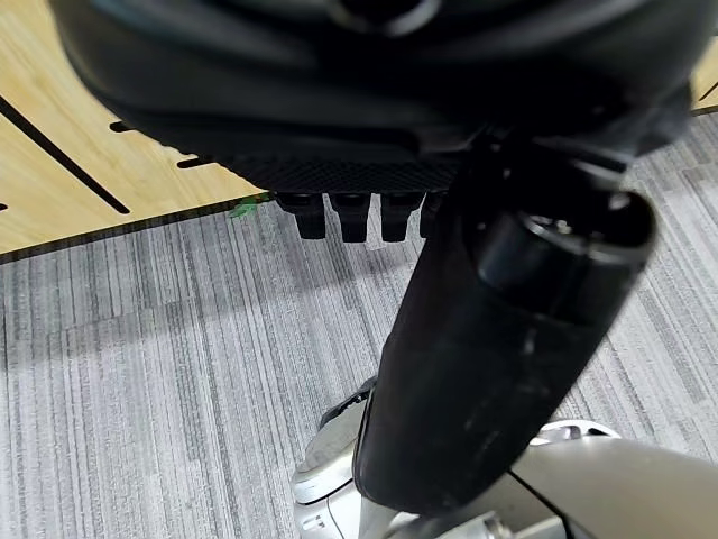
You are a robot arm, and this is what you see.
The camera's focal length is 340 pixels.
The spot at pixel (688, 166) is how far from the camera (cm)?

About 81.4 cm.

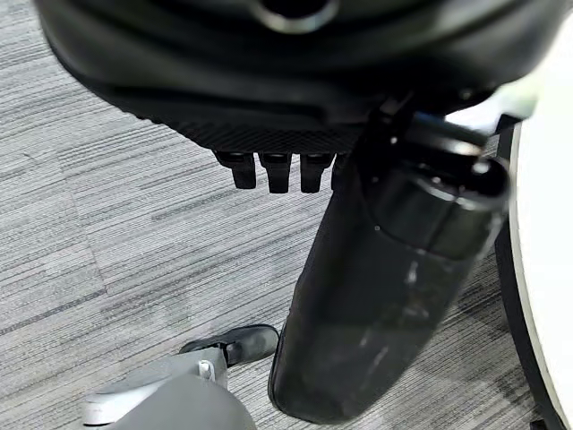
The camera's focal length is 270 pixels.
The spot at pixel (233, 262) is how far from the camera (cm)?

About 56.8 cm.

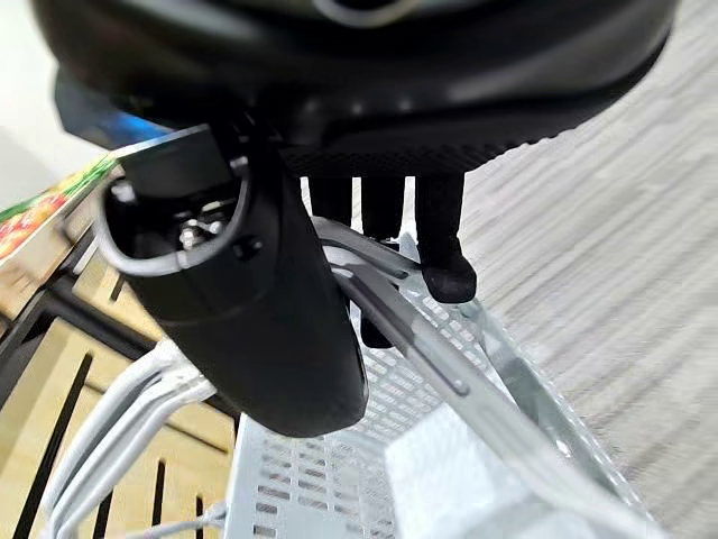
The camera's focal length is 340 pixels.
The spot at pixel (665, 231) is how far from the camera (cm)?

About 67.0 cm.

